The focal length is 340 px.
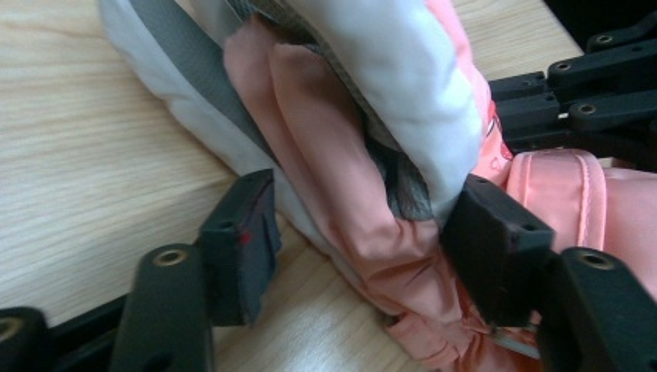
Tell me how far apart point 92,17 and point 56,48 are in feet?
0.062

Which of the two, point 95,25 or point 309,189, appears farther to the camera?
point 95,25

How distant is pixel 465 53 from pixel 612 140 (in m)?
0.073

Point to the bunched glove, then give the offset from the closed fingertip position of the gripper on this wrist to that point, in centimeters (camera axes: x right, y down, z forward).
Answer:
(349, 179), offset (-0.4, -0.9, -2.8)

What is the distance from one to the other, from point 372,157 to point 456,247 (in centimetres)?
3.3

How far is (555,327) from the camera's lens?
0.066 meters

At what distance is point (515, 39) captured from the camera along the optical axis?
0.871 feet

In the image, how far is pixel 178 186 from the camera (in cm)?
11.2

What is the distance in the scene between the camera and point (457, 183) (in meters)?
0.086

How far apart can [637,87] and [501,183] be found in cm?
8.2

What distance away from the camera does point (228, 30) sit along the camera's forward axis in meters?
0.097

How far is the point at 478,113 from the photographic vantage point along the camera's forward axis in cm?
8.4

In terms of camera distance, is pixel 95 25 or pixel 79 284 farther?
pixel 95 25

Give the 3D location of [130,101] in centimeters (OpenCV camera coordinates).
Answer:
(-6.9, -3.0, 11.7)

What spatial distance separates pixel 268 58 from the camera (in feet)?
0.286

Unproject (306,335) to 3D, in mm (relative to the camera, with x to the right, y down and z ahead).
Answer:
(-7, 49, 111)

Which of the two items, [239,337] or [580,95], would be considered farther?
[580,95]

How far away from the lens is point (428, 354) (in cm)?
11.9
